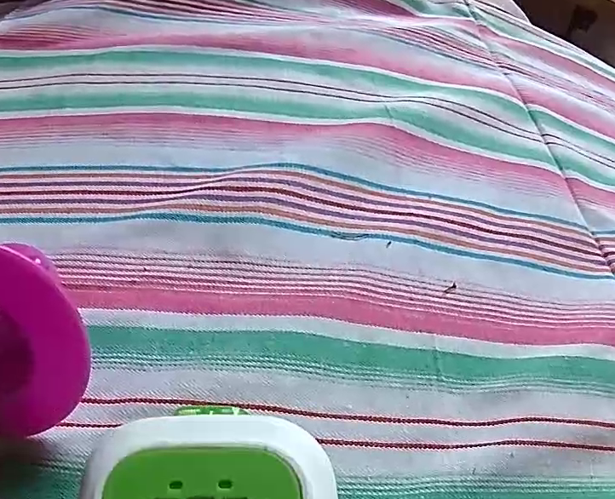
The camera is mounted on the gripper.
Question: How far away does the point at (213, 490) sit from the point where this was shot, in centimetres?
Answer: 7.9 centimetres

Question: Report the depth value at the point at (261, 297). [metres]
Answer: 0.163 metres

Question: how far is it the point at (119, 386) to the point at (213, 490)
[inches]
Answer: 2.5 inches

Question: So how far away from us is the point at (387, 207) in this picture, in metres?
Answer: 0.206 metres

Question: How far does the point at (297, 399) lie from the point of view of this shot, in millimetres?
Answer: 140 millimetres

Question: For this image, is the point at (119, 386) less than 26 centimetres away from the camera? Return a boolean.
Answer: true

